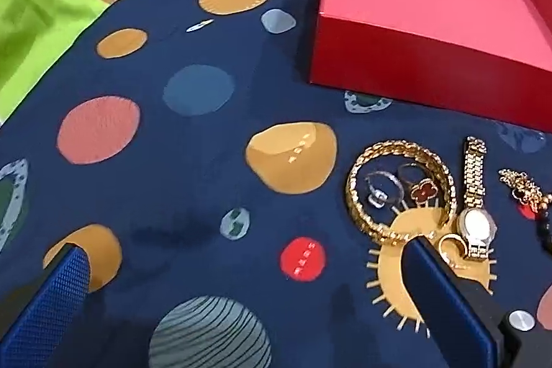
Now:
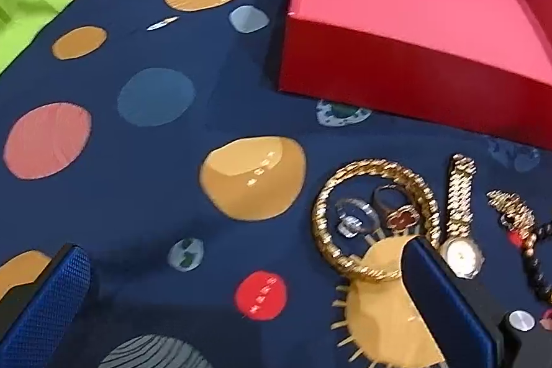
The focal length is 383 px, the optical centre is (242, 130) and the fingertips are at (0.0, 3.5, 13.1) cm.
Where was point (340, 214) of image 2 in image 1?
[369, 187]
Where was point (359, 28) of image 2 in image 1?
[380, 24]
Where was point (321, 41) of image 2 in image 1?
[347, 37]
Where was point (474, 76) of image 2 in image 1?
[484, 68]
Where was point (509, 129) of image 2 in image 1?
[516, 115]
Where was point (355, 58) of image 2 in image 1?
[377, 52]
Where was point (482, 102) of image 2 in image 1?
[491, 91]
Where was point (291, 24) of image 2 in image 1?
[321, 22]
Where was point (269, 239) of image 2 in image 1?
[308, 209]
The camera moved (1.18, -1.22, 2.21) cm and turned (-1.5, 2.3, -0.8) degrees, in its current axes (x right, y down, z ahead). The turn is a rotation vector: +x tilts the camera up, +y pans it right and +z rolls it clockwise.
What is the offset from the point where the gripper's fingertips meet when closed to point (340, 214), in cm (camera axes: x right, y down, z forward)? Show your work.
Match in image 1: (369, 187)
Lens distortion: small
With the camera's turn undone = (369, 187) rotated by (1.5, -2.3, 0.8) degrees = (351, 178)
Disparity in y = 178 - 214 = -36 px
Pixels from centre = 178 - 130 = 48 px
Depth = (focal length * move down - pixels from centre * move ahead) / disparity = (383 * (-1.22) - 48 * 2.21) / (-36) = (-467.26 - 106.08) / (-36) = -573.34 / (-36) = 15.9 cm
Right of the camera ~ 4.3 cm
Down from the camera ~ 3.6 cm
Offset = (right, down, depth) - fingertips = (4.3, 3.6, 15.9) - (0.0, 3.5, 13.1) = (4.3, 0.1, 2.8) cm
Is that point where the fingertips would close? no
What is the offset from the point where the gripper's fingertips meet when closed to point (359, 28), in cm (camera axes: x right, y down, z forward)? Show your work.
Match in image 1: (380, 24)
Lens distortion: too large to triangulate
Depth by eye ~ 15.9 cm
Right of the camera ~ 5.2 cm
Down from the camera ~ -4.5 cm
Offset = (right, down, depth) - fingertips = (5.2, -4.5, 15.9) - (0.0, 3.5, 13.1) = (5.2, -8.0, 2.8) cm
Is that point where the fingertips would close? no
